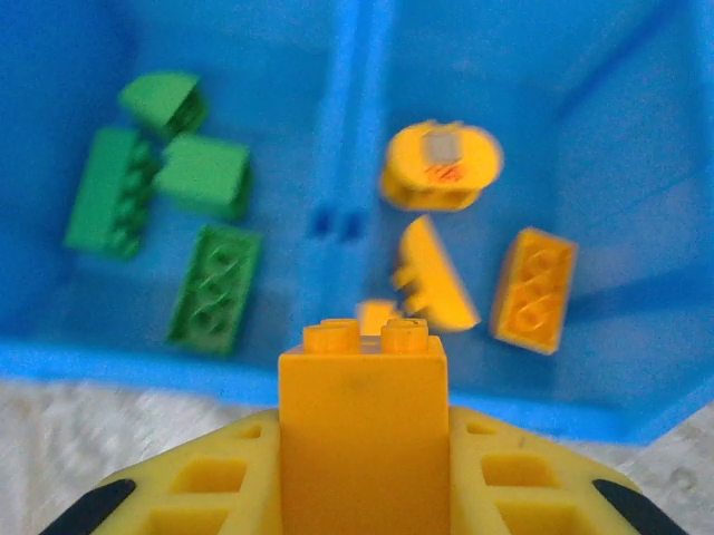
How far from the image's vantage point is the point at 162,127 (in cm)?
23.6

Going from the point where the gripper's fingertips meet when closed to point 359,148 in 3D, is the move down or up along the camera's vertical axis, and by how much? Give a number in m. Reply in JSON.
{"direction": "up", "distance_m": 0.077}

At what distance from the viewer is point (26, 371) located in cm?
17.7

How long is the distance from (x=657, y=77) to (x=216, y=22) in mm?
248

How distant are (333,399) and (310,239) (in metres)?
0.073

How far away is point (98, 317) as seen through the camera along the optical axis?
0.234 metres

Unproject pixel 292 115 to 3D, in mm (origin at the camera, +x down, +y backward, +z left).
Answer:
(-96, -272, 41)

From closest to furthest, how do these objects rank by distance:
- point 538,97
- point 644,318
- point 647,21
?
point 644,318 → point 647,21 → point 538,97

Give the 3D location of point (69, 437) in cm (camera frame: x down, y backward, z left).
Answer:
(8.7, -22.2, 14.9)

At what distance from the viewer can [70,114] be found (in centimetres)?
22.0

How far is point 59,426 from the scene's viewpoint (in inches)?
8.78

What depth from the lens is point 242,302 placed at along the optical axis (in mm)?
222

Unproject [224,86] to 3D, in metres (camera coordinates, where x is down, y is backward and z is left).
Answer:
(-0.114, -0.273, 0.084)

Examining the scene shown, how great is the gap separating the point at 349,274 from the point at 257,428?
0.068 metres

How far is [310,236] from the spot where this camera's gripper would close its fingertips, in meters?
0.069

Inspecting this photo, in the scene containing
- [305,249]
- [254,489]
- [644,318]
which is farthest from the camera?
[644,318]

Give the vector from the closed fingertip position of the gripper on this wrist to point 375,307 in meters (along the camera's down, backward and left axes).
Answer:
(-0.016, -0.127, -0.007)

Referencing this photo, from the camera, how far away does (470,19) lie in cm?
24.6

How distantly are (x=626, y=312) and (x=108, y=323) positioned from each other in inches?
10.31

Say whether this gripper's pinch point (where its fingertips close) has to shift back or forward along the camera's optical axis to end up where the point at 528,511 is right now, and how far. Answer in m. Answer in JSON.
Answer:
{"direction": "back", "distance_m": 0.035}

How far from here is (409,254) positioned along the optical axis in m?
0.232

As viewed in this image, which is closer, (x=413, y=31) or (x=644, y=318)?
(x=644, y=318)

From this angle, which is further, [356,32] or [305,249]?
[356,32]

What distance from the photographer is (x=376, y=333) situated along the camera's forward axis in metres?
0.215

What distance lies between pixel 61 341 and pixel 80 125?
115mm

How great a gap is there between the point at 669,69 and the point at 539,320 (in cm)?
13.3
